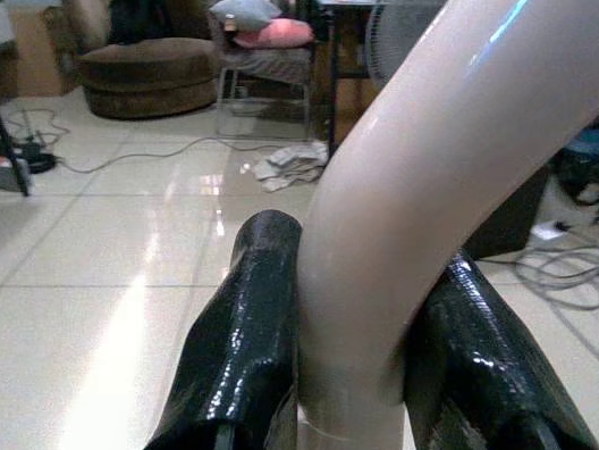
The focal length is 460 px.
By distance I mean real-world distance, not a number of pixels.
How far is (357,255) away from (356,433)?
0.037m

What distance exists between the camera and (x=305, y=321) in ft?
0.241

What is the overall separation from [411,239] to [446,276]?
11mm

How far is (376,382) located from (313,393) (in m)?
0.011

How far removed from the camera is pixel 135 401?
94.9 cm

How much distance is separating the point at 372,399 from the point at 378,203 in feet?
0.114

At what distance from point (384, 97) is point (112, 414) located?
1019mm

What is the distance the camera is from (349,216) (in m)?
0.064

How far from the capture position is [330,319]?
0.069 meters

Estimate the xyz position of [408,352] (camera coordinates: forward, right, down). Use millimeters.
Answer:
(72, 17, 20)

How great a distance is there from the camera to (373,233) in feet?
0.203

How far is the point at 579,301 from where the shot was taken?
1.168 meters

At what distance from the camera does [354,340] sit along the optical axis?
0.069 meters

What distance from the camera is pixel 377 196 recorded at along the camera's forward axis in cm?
6.2

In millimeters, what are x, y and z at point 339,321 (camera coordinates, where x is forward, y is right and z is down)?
(68, 6, 14)

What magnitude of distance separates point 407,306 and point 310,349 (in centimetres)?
1.8

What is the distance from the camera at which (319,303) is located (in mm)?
70

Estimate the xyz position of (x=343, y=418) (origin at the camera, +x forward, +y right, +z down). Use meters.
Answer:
(0.079, 0.007, 0.033)
